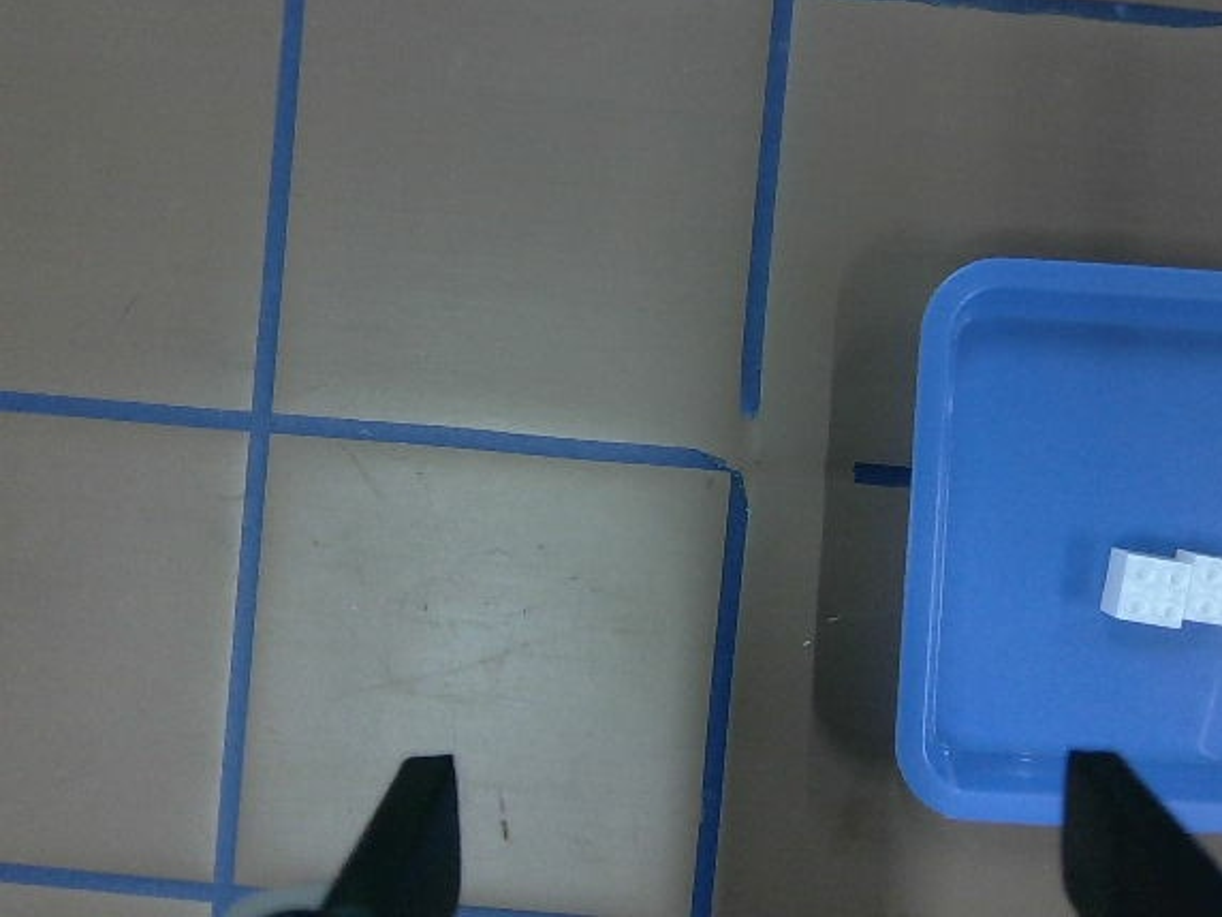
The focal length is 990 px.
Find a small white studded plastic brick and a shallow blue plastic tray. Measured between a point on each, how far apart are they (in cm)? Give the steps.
Small white studded plastic brick: at (1146, 586), depth ≈ 47.8 cm
Shallow blue plastic tray: at (1107, 405), depth ≈ 49.5 cm
Offset in the image plane ≈ 8.9 cm
Depth offset = 49.5 − 47.8 = 1.7 cm
Distance = √(offset in the image plane² + depth offset²) = √(8.9² + 1.7²) = 9.1 cm
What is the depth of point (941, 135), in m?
0.49
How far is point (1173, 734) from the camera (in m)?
0.50
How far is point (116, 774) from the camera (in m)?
0.50
